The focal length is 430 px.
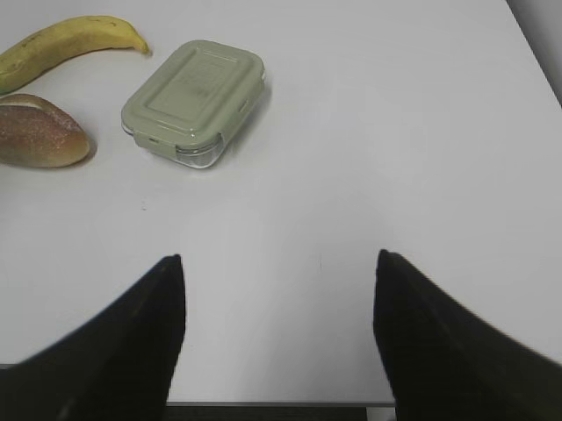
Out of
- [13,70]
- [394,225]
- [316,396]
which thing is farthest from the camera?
[13,70]

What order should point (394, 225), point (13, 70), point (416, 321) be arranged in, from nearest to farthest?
point (416, 321) → point (394, 225) → point (13, 70)

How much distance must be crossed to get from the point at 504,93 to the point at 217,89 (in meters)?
0.320

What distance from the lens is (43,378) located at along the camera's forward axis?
0.066m

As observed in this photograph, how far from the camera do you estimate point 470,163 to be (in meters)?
0.432

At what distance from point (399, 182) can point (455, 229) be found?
68 millimetres

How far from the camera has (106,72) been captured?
0.529m

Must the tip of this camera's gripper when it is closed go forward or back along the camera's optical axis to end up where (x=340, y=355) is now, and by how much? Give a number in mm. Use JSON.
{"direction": "forward", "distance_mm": 211}

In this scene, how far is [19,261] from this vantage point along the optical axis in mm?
385

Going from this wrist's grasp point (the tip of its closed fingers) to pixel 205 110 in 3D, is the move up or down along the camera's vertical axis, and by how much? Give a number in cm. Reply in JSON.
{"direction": "up", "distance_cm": 10.4}

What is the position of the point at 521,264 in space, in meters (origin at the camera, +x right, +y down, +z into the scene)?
(0.202, 0.060, 0.369)

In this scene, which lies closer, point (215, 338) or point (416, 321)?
point (416, 321)

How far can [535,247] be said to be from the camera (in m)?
0.377

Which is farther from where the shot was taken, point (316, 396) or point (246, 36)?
point (246, 36)

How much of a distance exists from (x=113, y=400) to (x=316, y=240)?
32.1 centimetres

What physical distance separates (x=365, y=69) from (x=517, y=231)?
25.0cm

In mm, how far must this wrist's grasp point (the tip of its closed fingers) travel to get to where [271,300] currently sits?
245

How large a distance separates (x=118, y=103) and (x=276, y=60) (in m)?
0.194

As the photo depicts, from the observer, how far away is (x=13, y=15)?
0.605m

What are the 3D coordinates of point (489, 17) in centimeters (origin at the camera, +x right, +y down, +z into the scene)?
(27.1, -23.2, 57.0)

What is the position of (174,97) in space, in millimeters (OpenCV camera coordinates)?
(-104, -93, 414)

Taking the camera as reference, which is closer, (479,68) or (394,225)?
(394,225)

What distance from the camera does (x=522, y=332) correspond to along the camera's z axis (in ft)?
1.105

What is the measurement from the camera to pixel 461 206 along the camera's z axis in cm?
40.4

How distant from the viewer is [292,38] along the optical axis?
0.558 metres

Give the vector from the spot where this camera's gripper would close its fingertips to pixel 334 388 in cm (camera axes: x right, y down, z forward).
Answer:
(3.9, 11.7, 19.8)

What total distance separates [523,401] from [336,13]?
59.5 centimetres
